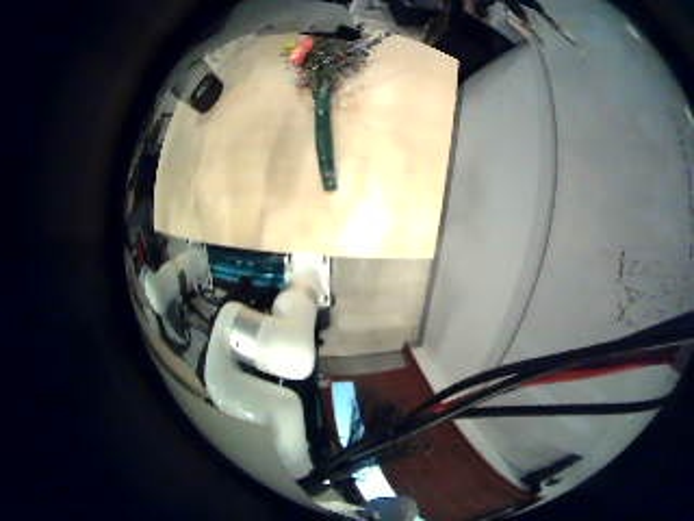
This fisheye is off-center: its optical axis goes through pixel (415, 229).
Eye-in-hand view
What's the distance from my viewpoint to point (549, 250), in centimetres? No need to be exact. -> Approx. 54 centimetres.
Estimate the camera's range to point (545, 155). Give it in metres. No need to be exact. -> Approx. 0.56 metres.
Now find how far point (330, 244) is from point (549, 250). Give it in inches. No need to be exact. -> Approx. 31 inches.
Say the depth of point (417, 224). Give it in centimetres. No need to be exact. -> Approx. 49 centimetres.
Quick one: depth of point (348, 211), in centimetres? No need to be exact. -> Approx. 40 centimetres.
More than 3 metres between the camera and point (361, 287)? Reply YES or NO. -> NO.
